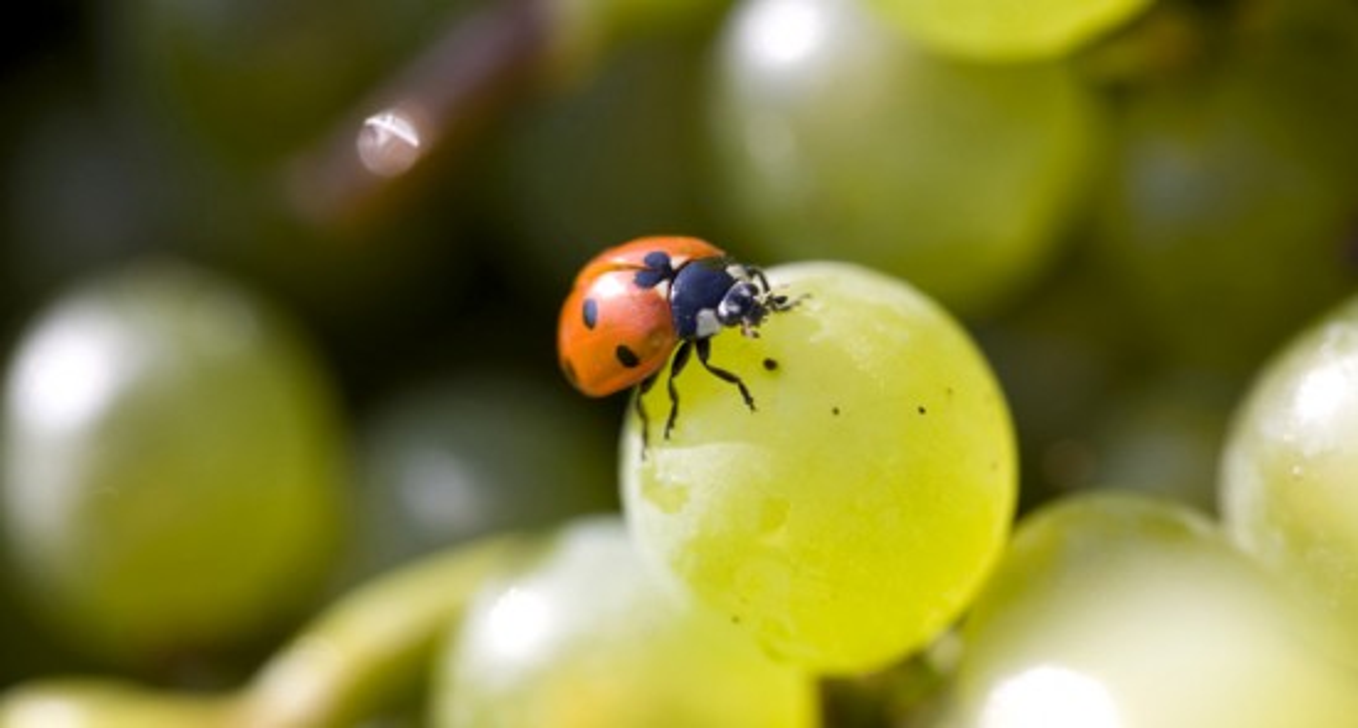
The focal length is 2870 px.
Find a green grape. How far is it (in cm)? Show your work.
Pixel: (830, 475)
Endpoints: (732, 618), (944, 312)
Span in pixels = sqrt((944 - 732)^2 + (618 - 312)^2) = 372 px
Physical span: about 1.1 cm
Depth = focal length * physical span / span in pixels = 2870 * 1.1 / 372 = 8.5 cm
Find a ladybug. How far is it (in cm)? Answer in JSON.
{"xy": [658, 317], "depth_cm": 10.0}
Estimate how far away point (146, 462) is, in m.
0.11
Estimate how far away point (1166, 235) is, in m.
0.11
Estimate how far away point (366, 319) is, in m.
0.13
